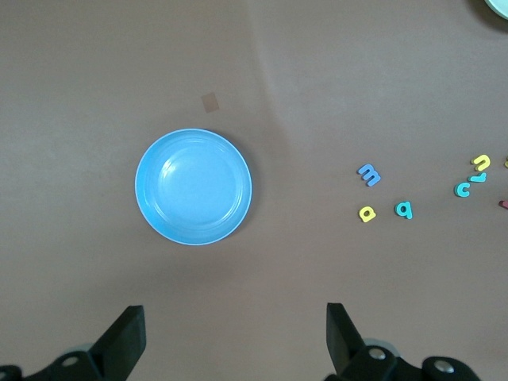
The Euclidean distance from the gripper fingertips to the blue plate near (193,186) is 393mm.
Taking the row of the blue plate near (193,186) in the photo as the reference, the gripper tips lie below it.
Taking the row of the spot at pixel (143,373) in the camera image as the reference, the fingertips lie above it.
